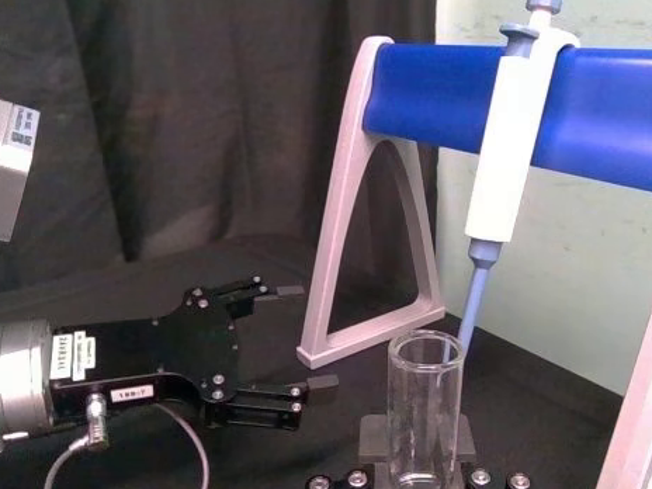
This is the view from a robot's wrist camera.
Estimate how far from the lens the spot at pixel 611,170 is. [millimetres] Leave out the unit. 279
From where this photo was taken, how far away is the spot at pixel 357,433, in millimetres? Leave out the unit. 414
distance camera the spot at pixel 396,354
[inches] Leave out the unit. 5.3
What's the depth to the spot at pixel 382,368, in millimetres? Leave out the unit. 491
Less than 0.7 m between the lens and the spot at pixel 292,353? Yep
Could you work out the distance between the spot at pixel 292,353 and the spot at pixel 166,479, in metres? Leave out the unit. 0.170
